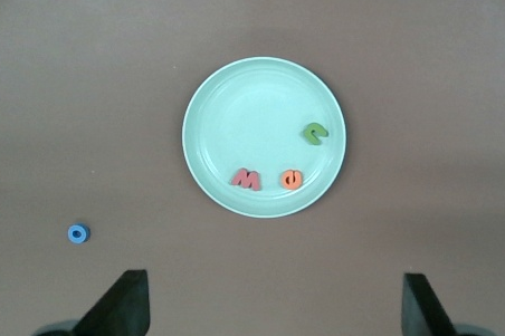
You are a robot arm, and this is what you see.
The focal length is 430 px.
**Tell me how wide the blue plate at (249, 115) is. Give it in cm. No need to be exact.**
My estimate is 20cm.

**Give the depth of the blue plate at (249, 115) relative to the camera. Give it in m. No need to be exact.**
0.54m.

